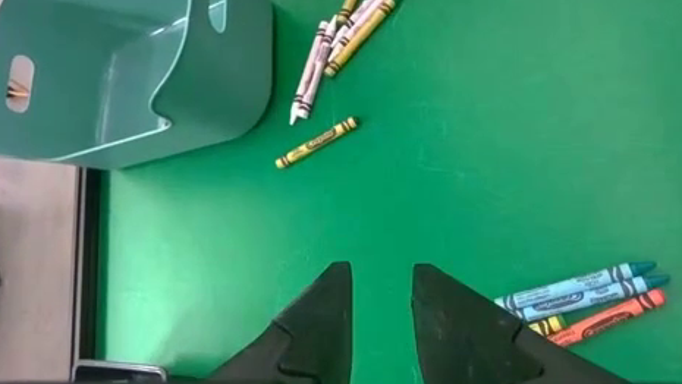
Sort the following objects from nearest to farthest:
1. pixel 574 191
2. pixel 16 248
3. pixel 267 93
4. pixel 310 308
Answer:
1. pixel 310 308
2. pixel 574 191
3. pixel 267 93
4. pixel 16 248

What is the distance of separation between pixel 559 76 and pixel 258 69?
0.763 feet

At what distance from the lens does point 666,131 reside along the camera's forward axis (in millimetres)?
271

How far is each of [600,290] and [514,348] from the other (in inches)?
9.21

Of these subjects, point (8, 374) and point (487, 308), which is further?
point (8, 374)

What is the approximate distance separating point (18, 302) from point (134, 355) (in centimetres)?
203.3

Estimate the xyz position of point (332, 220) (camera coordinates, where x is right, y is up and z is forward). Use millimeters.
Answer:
(-7, -22, 367)

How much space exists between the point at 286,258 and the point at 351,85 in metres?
0.149

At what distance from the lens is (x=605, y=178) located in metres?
0.281

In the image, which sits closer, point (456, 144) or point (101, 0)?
point (456, 144)

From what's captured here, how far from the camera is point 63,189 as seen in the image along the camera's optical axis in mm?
2068

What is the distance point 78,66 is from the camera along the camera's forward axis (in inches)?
20.59

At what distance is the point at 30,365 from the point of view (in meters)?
1.902

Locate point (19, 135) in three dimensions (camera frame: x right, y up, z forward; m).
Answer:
(-0.314, 0.055, 0.460)

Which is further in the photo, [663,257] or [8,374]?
[8,374]

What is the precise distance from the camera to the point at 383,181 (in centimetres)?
35.3

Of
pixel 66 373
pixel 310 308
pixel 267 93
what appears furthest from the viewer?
pixel 66 373

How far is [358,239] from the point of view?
1.157 ft

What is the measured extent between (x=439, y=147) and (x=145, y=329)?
12.41 inches

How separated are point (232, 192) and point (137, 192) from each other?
130mm

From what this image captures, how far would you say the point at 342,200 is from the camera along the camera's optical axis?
36.7cm

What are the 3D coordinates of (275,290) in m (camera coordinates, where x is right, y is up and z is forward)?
(-0.053, -0.079, 0.379)

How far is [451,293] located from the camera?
8.7cm
